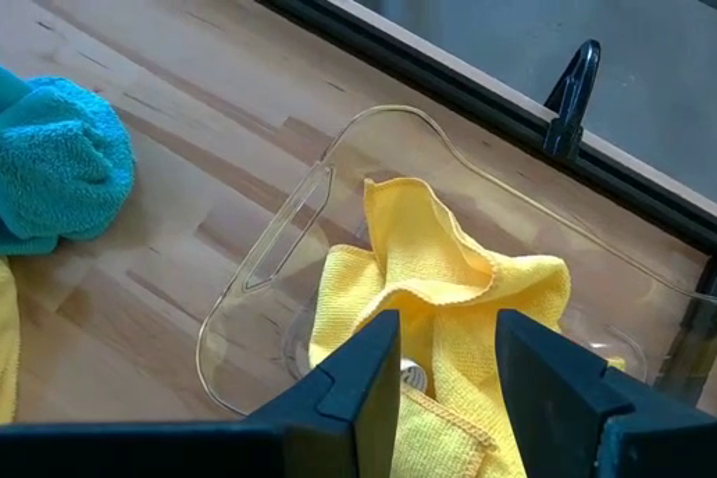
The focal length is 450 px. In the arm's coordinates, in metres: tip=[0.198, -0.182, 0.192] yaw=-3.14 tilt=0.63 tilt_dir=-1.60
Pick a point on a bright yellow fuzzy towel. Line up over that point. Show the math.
Bright yellow fuzzy towel: pixel (449, 331)
Where the gripper would land: (427, 352)
Offset right in the image ≈ 0.010 m
Offset up in the image ≈ 0.010 m
Image right, in the arm's axes = (cos(yaw), sin(yaw)) = (cos(-3.14), sin(-3.14)) = (-1.000, -0.002)
Image up, in the arm's axes = (-sin(yaw), cos(yaw)) = (0.002, -1.000)
Move = offset right × image right + offset up × image up = 0.010 × (-1.000, -0.002) + 0.010 × (0.002, -1.000) = (-0.010, -0.010) m
New position = tip + move = (0.198, -0.182) + (-0.010, -0.010) = (0.188, -0.192) m
Distance to move = √((-0.010)² + (-0.010)²) = 0.014 m
Lined up to begin with (within 0.02 m)? 0.014 < 0.02, so yes
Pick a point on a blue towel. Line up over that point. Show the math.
Blue towel: pixel (45, 139)
Where the gripper would land: (427, 352)
Offset right in the image ≈ -0.212 m
Offset up in the image ≈ 0.114 m
Image right, in the arm's axes = (cos(yaw), sin(yaw)) = (cos(-3.14), sin(-3.14)) = (-1.000, -0.002)
Image up, in the arm's axes = (-sin(yaw), cos(yaw)) = (0.002, -1.000)
Move = offset right × image right + offset up × image up = -0.212 × (-1.000, -0.002) + 0.114 × (0.002, -1.000) = (0.212, -0.114) m
New position = tip + move = (0.198, -0.182) + (0.212, -0.114) = (0.410, -0.296) m
Distance to move = √(0.212² + (-0.114)²) = 0.241 m
Lined up to begin with (within 0.02 m)? 0.241 ≥ 0.02, so no
